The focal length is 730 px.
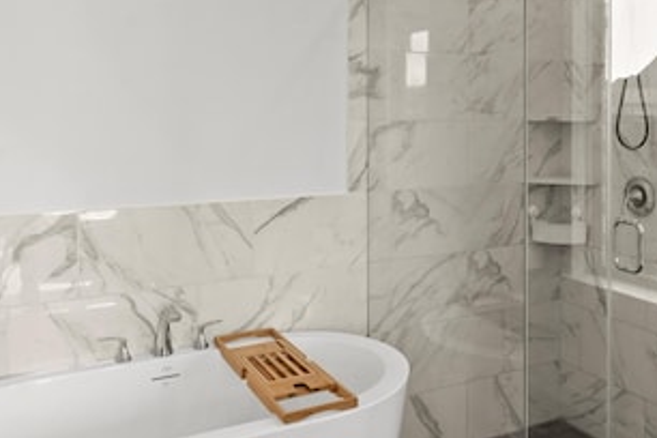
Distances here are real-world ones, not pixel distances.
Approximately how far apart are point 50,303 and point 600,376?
1839 mm

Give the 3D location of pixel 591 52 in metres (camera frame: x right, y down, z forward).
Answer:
(0.81, -0.51, 2.13)

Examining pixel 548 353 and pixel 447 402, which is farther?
pixel 447 402

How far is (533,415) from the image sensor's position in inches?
86.3

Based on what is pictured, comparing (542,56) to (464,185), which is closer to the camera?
(542,56)

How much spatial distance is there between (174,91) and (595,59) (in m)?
1.50

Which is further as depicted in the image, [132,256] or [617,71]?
[132,256]

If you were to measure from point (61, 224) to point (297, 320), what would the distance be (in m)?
0.92

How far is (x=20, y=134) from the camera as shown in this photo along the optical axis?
2595 millimetres

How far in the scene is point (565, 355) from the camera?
2220 millimetres

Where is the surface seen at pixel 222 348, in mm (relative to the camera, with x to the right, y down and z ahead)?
(-358, 453, 2709)

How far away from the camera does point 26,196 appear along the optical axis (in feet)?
8.60

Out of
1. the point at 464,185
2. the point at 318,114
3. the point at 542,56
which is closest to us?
the point at 542,56

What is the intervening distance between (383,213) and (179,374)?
96 centimetres

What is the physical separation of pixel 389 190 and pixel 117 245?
1.02 metres

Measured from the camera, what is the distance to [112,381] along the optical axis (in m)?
2.67

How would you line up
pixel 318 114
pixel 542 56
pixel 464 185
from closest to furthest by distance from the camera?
1. pixel 542 56
2. pixel 464 185
3. pixel 318 114

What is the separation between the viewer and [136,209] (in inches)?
108

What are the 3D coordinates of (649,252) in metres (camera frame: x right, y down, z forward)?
(1.07, 0.11, 2.32)

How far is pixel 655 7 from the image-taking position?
2235 millimetres

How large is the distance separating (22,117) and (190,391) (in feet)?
3.58

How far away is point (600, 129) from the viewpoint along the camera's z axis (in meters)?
2.19

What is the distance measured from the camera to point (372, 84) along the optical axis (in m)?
2.97
